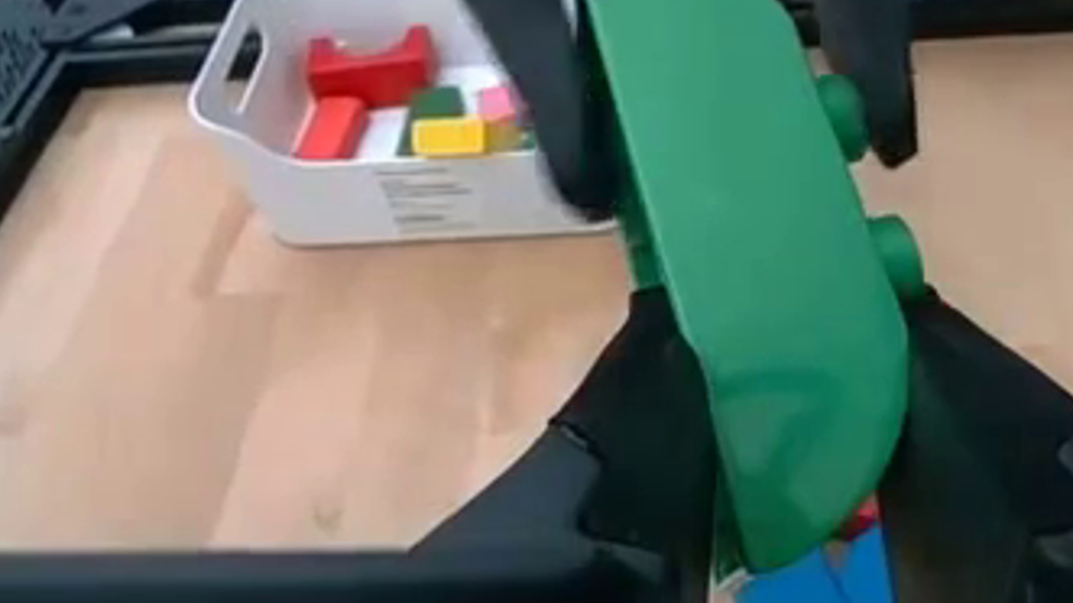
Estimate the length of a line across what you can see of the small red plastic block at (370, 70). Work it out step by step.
Actual size ≈ 6.2 cm
Edge pixels: (309, 79), (432, 63)
Size in the image = √((432 − 309)² + (79 − 63)²) = 124 px
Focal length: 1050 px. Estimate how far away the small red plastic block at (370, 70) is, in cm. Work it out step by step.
Distance from the camera = focal length × actual size ÷ size in the image = 1050 × 6.2 ÷ 124 = 52.5 cm
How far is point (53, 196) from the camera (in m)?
0.527
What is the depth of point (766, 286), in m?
0.092
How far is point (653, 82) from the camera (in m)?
0.102
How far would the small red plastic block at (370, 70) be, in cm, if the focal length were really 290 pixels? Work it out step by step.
Distance from the camera = focal length × actual size ÷ size in the image = 290 × 6.2 ÷ 124 = 14.5 cm
